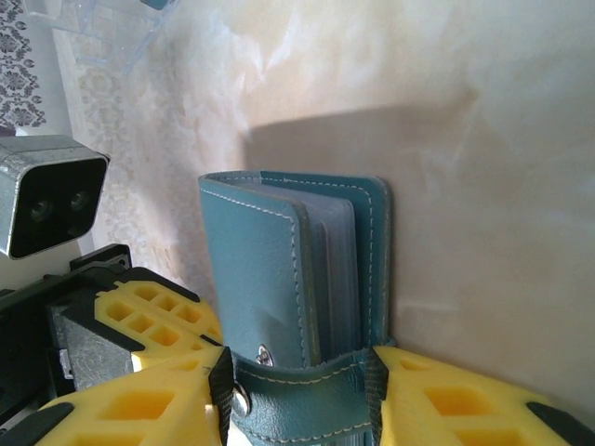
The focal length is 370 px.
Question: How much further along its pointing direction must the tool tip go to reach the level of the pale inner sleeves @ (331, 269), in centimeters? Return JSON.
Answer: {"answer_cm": 0.6}

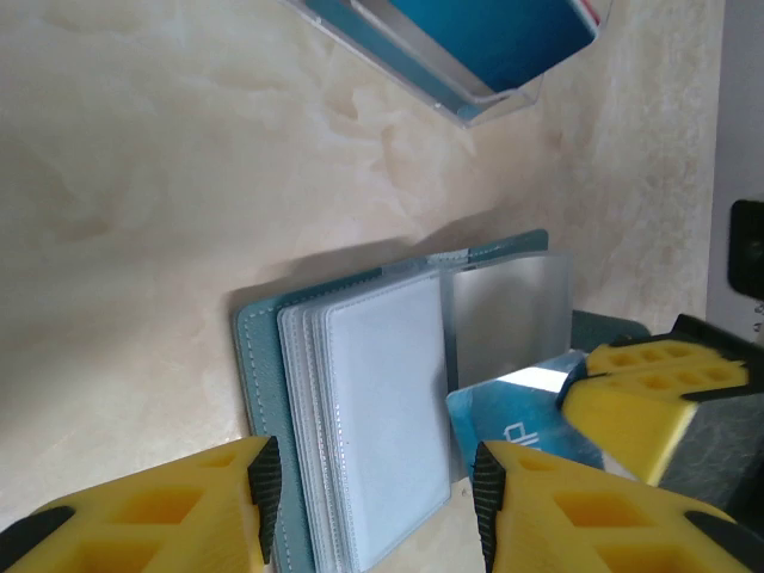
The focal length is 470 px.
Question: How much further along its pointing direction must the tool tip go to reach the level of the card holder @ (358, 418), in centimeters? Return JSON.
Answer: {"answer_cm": 4.8}

